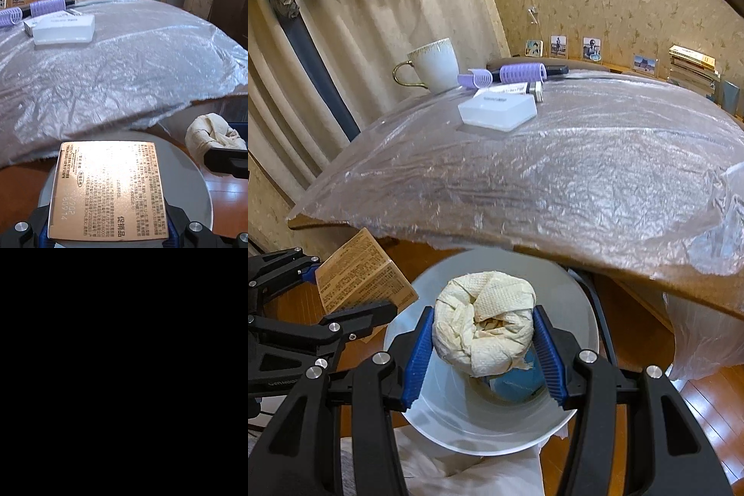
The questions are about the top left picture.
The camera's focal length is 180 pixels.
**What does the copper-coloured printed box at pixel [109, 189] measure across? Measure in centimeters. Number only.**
5.4

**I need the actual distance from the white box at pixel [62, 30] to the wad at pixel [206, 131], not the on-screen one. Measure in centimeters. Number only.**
19.9

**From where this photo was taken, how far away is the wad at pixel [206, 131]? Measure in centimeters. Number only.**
12.7

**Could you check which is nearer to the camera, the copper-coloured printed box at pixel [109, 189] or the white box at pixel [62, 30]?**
copper-coloured printed box

